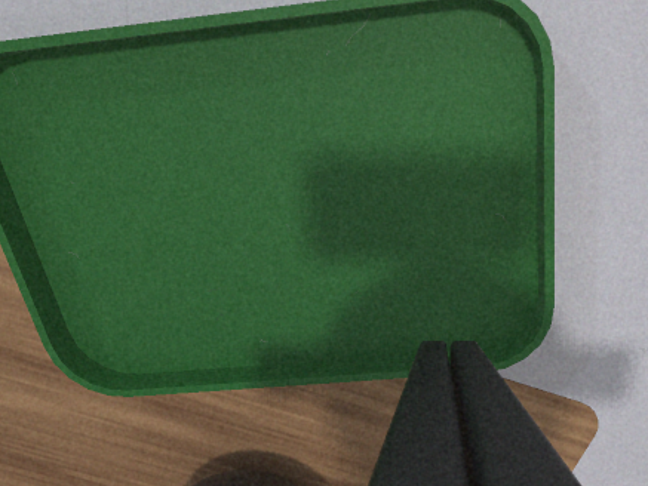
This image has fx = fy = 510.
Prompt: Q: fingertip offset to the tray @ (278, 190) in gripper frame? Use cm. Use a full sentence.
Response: Along the gripper's own axes, the tray @ (278, 190) is offset from the fingertips by 4.6 centimetres to the left, 2.1 centimetres up and 5.8 centimetres forward.

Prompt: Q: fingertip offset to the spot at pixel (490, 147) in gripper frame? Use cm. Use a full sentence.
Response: Along the gripper's own axes, the spot at pixel (490, 147) is offset from the fingertips by 1.6 centimetres to the right, 3.4 centimetres up and 5.5 centimetres forward.

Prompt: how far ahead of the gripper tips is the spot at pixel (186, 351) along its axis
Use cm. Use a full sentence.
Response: Only counting the approach direction, the spot at pixel (186, 351) is forward of the fingertip plane by 6.2 centimetres.

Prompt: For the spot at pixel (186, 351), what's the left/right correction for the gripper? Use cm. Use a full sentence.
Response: Taken left-right from the claw, the spot at pixel (186, 351) is located 8.2 centimetres to the left.

